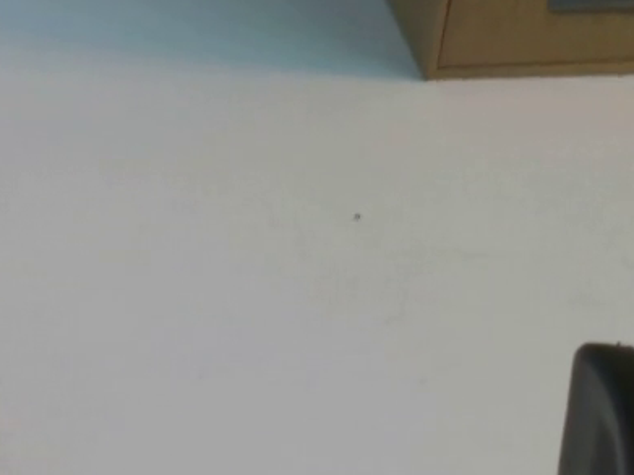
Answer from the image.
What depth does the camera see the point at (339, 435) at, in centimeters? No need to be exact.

28

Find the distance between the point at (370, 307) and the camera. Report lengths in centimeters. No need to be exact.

31

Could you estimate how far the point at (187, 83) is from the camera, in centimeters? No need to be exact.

41

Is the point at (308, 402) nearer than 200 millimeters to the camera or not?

No

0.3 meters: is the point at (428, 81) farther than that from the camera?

Yes

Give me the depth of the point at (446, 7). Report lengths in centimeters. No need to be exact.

40

